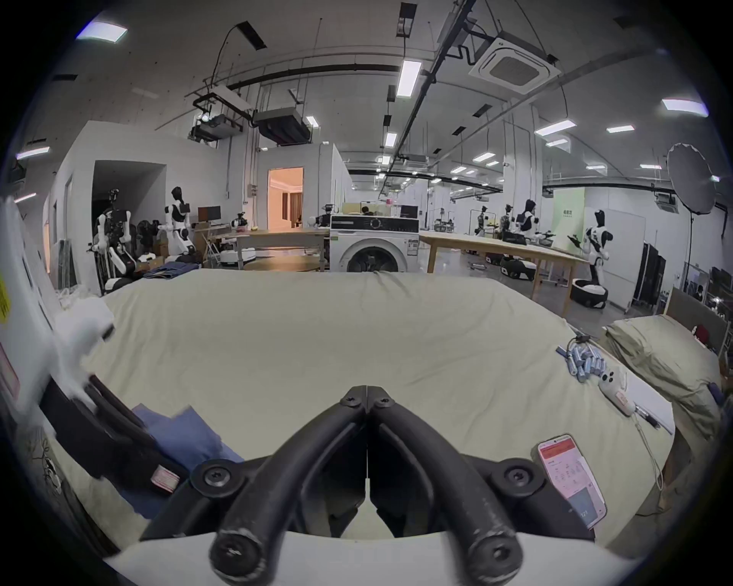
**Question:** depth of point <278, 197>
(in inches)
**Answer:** 255.9 inches

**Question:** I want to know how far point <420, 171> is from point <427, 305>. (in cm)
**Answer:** 869.4 centimetres

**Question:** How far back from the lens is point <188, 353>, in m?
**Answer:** 0.340 metres

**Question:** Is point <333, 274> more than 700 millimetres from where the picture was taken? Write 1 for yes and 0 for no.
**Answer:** 1

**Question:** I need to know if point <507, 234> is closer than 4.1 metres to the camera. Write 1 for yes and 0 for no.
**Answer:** 1

